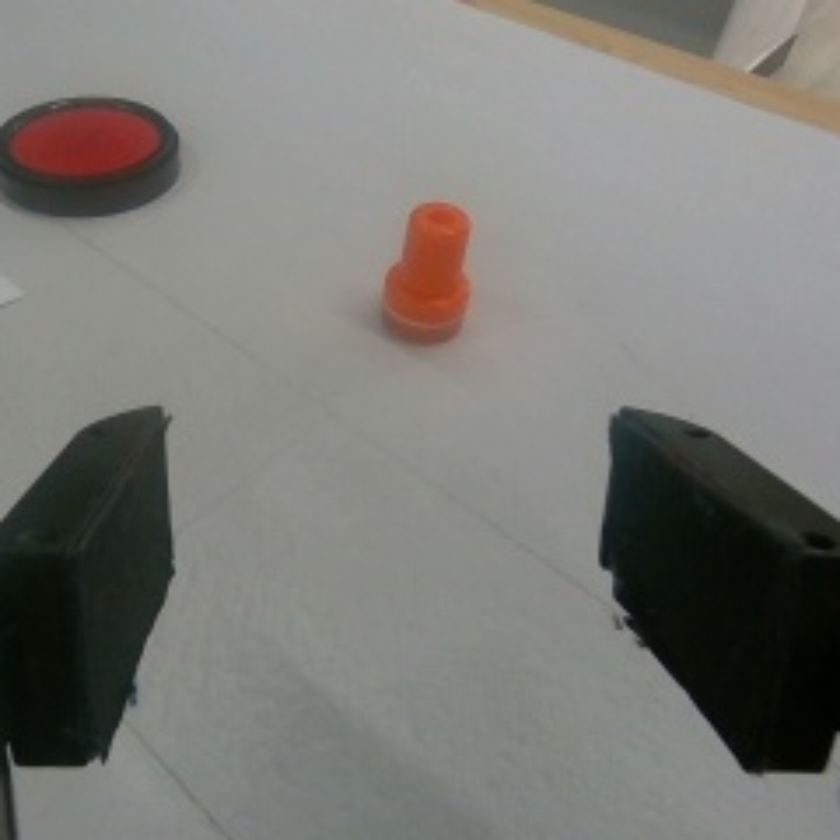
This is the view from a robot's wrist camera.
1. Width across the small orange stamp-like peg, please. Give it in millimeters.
roughly 23 mm
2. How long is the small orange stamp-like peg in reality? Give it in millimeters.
Maybe 40 mm.
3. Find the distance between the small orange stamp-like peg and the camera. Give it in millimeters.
219 mm.
